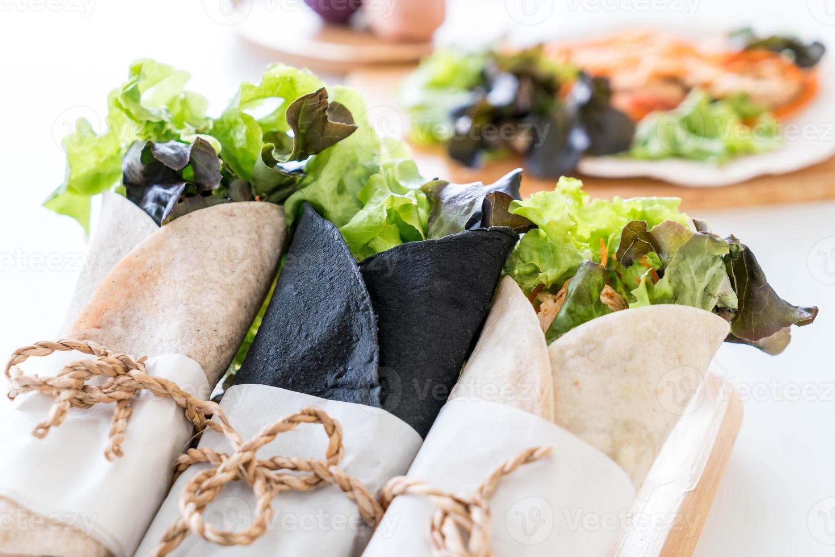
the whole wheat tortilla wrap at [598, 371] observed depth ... 323 mm
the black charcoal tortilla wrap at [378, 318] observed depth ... 335 mm
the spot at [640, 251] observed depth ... 338 mm
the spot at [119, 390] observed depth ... 318 mm
